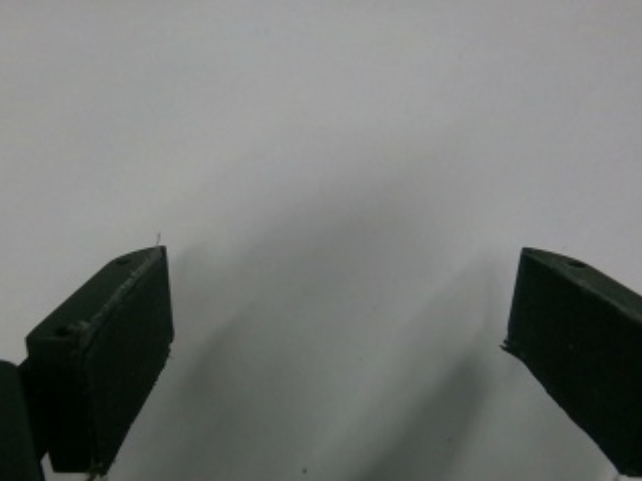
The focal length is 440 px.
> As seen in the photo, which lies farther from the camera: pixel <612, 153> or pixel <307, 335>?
Pixel <612, 153> is the farther one.
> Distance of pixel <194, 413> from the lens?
The depth is 0.111 m.
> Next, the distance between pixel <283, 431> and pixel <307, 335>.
I'd say 0.025 m.
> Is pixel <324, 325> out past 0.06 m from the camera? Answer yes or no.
Yes.
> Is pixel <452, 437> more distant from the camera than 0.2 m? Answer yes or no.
No.
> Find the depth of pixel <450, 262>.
Roughly 0.129 m from the viewpoint.
